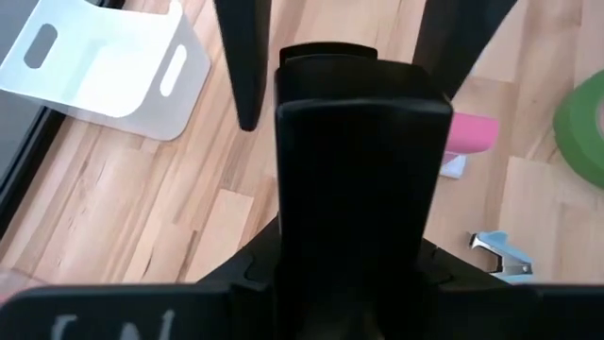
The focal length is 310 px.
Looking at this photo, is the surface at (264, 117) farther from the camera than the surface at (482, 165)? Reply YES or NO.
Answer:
YES
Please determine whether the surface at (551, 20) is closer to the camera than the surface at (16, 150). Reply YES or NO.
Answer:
YES
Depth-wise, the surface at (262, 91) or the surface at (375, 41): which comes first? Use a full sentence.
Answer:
Out of the surface at (262, 91) and the surface at (375, 41), closest to the camera is the surface at (262, 91).
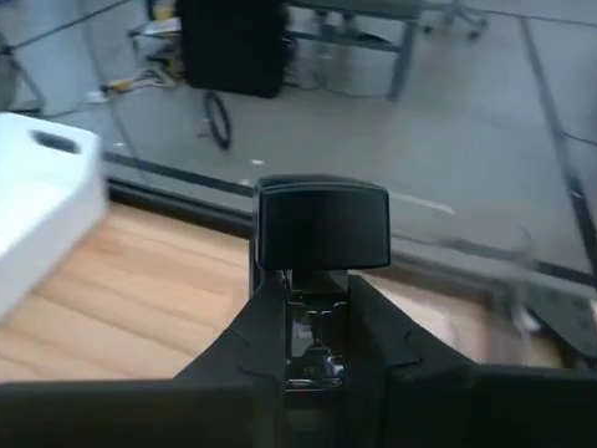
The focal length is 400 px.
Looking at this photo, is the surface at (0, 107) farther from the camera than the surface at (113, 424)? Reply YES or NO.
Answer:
YES
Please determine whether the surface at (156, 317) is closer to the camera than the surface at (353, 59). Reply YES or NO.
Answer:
YES
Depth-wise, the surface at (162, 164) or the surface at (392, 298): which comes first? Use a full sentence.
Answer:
Out of the surface at (162, 164) and the surface at (392, 298), closest to the camera is the surface at (392, 298).
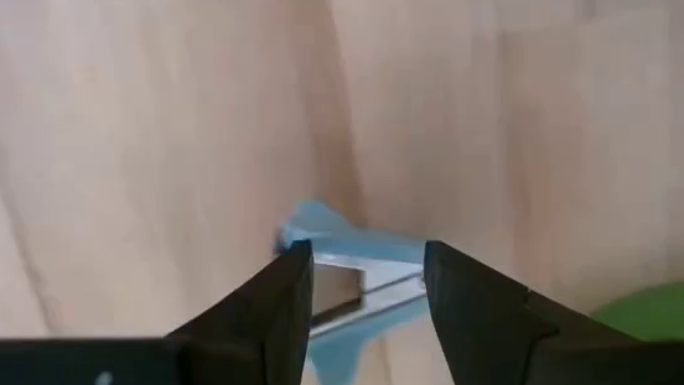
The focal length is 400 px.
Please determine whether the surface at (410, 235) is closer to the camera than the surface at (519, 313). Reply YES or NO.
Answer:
NO
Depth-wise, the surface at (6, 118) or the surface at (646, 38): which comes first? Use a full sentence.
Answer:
Out of the surface at (6, 118) and the surface at (646, 38), closest to the camera is the surface at (646, 38).
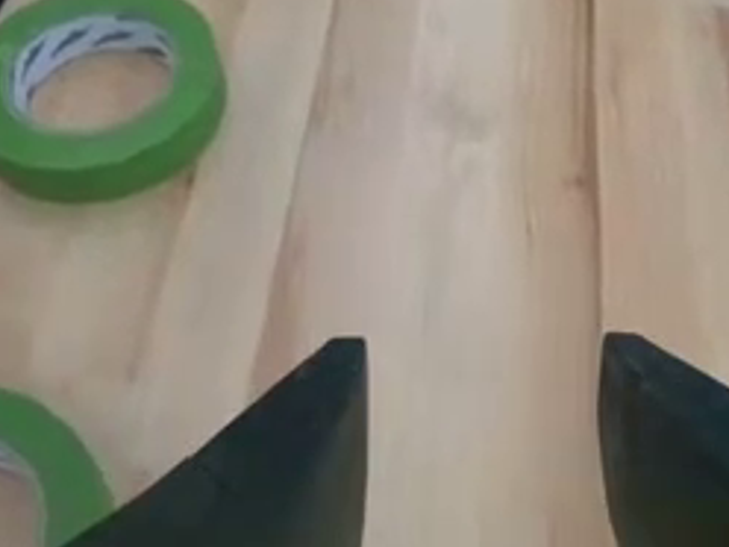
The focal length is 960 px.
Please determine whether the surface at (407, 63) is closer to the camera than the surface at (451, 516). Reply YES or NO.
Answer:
NO
